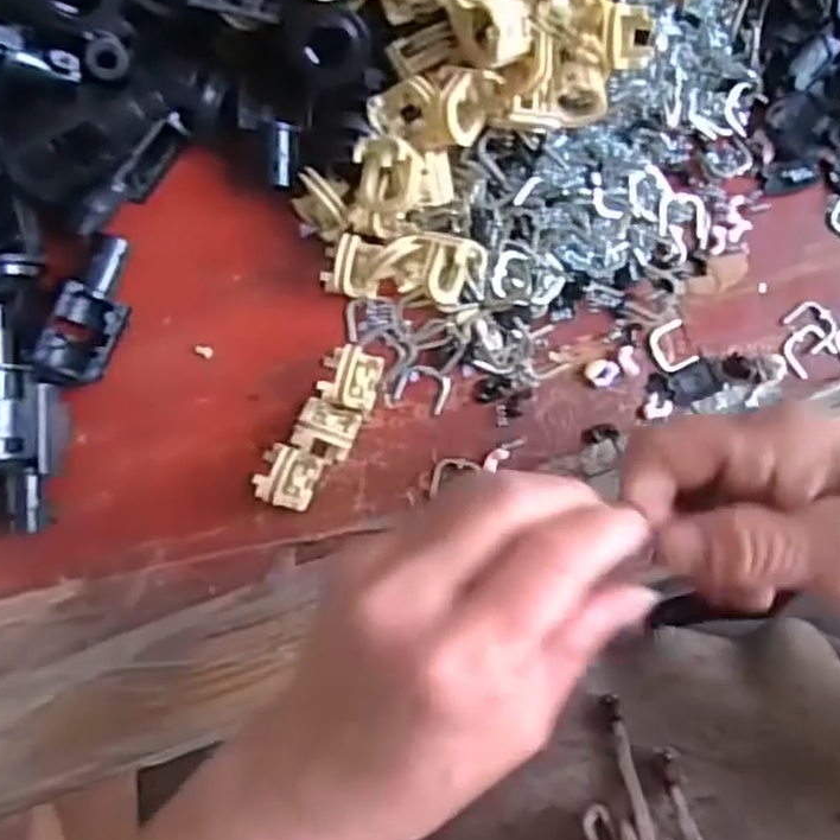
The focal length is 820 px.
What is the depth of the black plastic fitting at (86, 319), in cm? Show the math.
Edge pixels: (123, 238), (57, 386)
Physical span ≈ 5.7 cm
Apparent span = sqrt((123 - 57)^2 + (386 - 238)^2) = 162 px
Depth = focal length * physical span / apparent span = 820 * 5.7 / 162 = 28.9 cm
